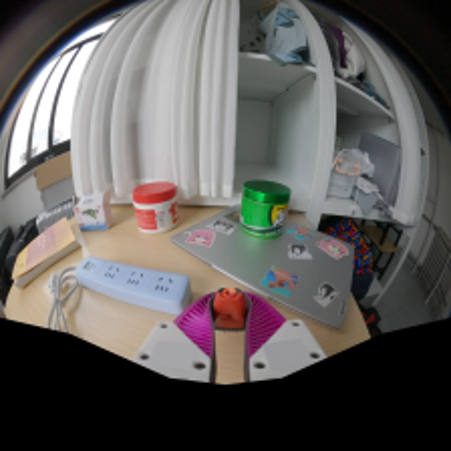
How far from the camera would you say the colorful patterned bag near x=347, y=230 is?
0.676 metres
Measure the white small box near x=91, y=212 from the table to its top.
0.078 metres
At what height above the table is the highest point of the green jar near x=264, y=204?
0.103 metres
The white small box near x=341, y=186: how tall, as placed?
0.120 metres
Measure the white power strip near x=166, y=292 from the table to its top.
0.033 metres
